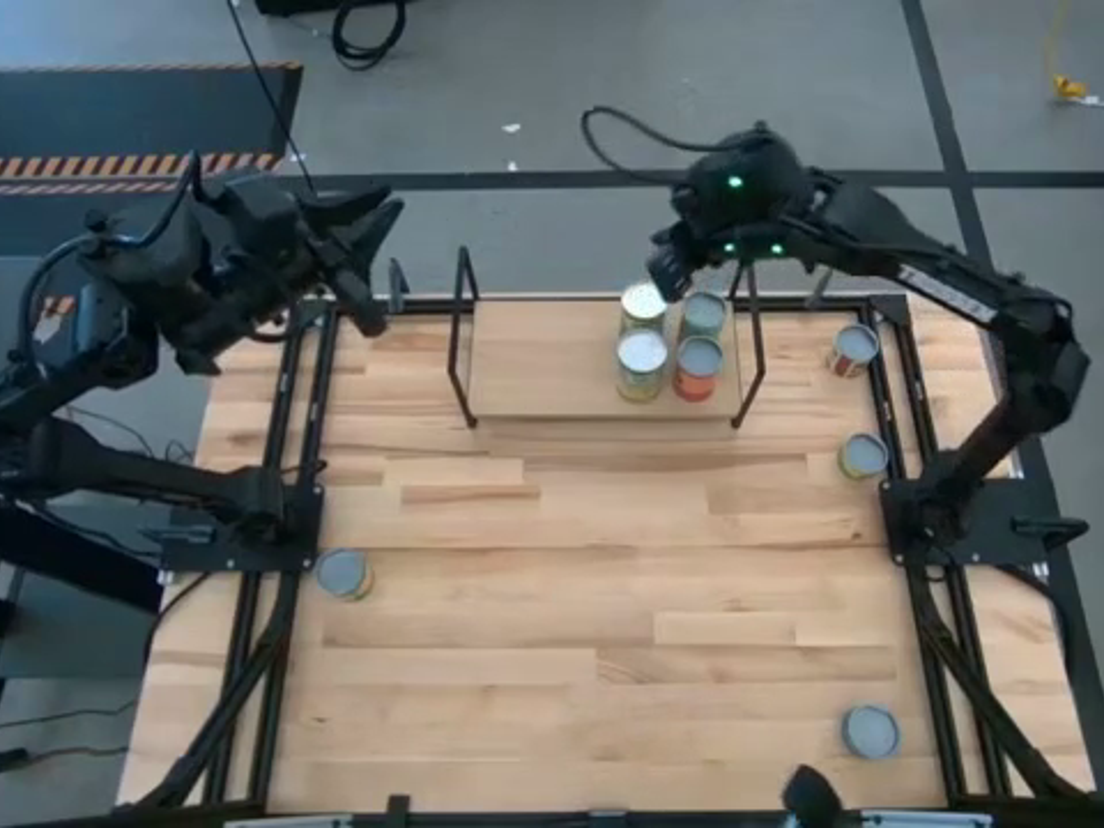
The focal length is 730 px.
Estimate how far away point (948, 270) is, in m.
0.659
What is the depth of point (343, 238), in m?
0.580
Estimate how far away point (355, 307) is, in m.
0.554
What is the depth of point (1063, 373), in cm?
68.2
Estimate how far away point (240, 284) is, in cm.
56.3
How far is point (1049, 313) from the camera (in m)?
0.651
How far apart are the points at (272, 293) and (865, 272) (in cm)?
52.1
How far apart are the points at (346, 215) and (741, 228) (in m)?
0.384
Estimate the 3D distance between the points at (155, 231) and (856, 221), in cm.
56.1
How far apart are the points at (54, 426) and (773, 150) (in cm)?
74.1
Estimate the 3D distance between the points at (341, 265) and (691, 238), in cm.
38.8
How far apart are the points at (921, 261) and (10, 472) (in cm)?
85.1
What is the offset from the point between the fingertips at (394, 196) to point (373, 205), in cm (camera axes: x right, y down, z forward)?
-1.9, 0.7, 0.5
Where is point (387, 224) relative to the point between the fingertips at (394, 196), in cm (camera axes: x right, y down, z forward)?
-0.3, 2.6, -0.9
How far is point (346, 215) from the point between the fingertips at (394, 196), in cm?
4.4
